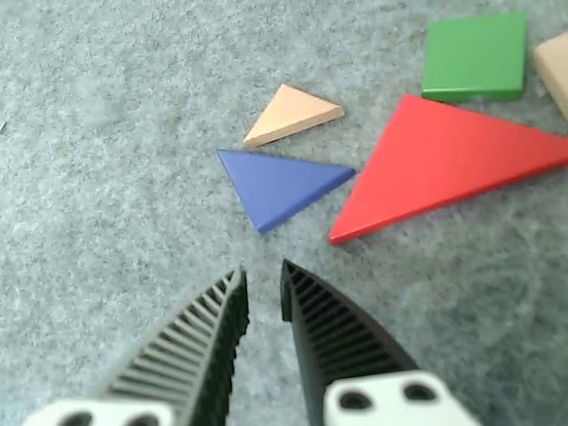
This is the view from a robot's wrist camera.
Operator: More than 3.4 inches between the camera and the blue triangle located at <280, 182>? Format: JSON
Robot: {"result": true}
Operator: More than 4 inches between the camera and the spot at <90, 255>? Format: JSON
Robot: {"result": true}
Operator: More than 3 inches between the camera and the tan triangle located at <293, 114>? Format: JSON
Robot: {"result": true}
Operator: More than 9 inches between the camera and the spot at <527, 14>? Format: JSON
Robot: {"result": false}
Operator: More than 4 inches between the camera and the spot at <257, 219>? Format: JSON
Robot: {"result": true}
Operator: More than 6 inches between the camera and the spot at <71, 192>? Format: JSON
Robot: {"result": true}
